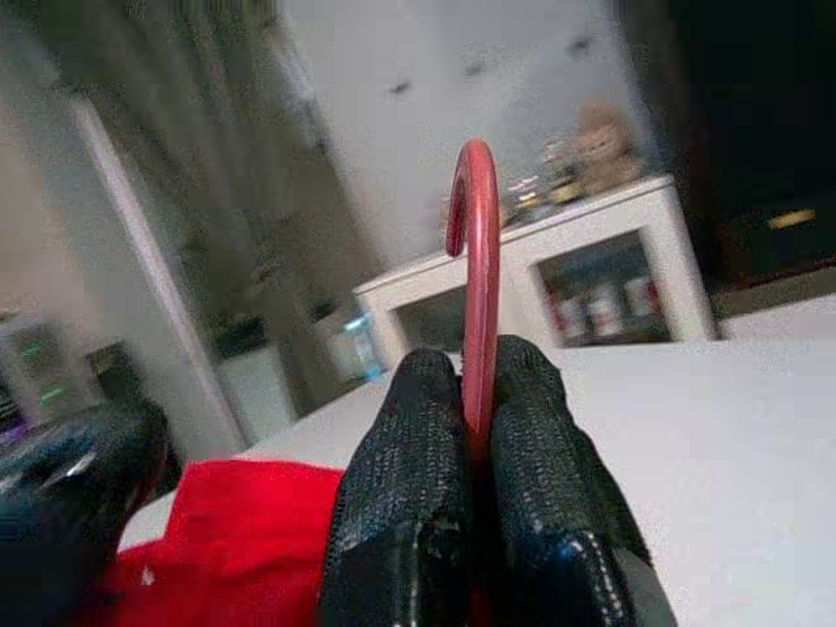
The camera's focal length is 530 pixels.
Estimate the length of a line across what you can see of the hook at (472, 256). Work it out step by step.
Physical size ≈ 5.1 cm
Edges: (472, 139), (472, 460)
Size in the image = 460 - 139 = 321 px
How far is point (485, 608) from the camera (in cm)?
6.3
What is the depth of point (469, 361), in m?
0.07
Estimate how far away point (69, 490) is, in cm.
10.3
